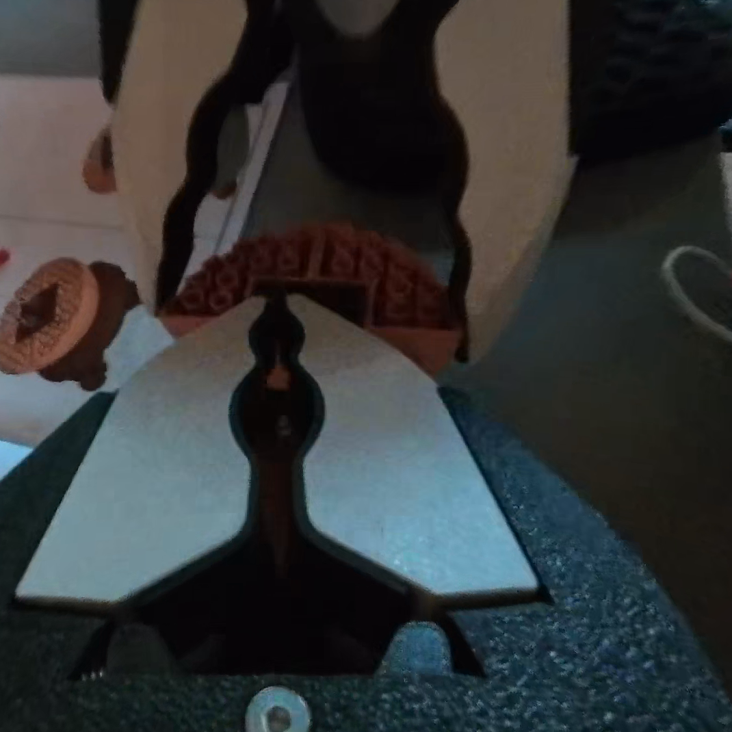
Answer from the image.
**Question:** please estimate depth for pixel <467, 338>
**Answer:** 0.146 m

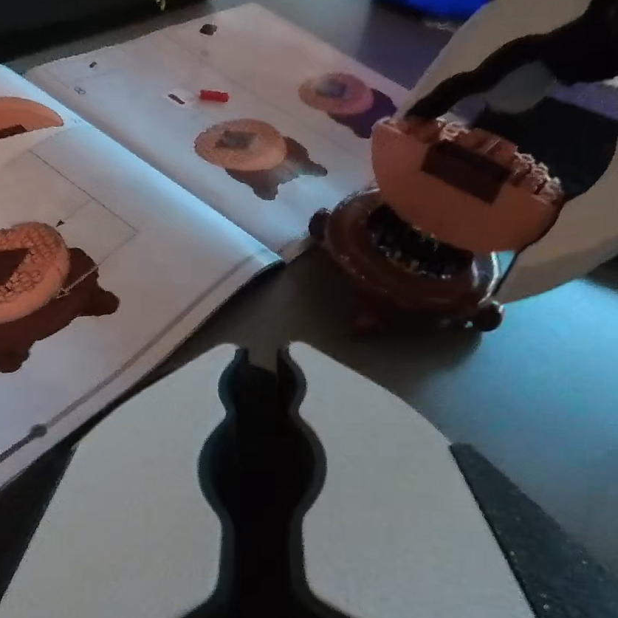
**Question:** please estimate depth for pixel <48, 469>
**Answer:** 0.086 m

